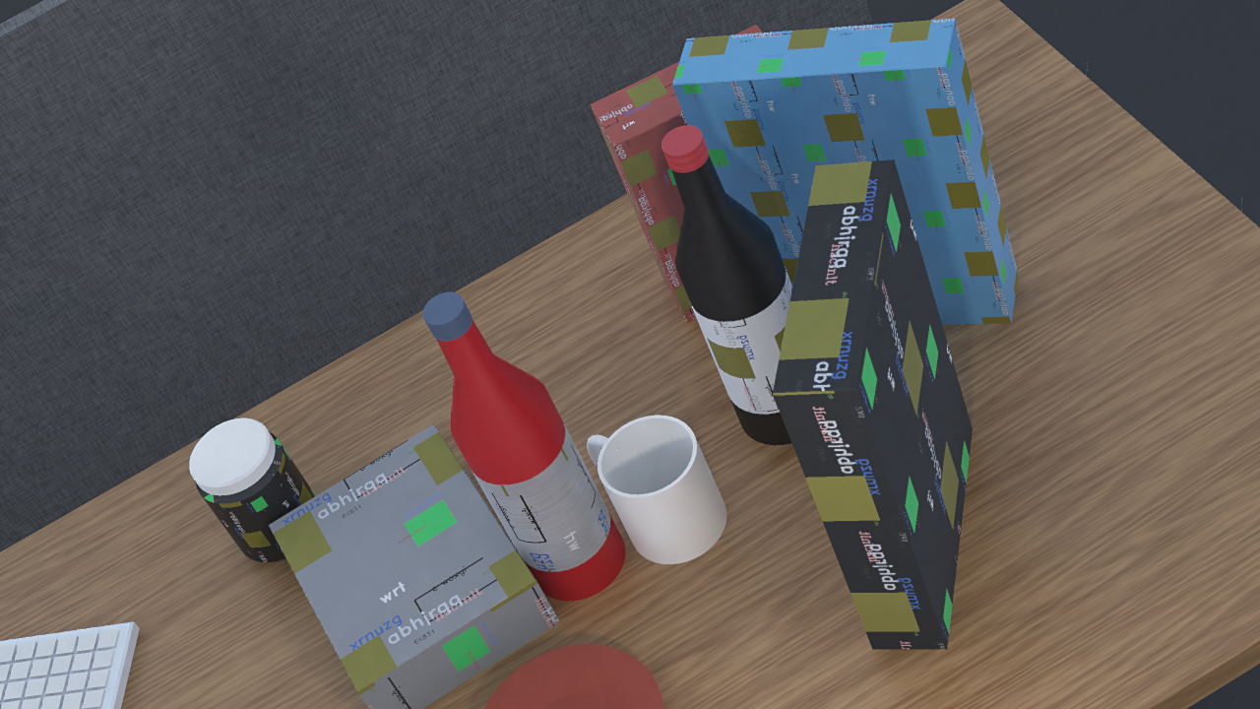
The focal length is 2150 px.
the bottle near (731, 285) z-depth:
1.56 m.
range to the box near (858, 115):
1.57 m.
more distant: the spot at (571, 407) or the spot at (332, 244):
The spot at (332, 244).
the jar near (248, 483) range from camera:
1.70 m.
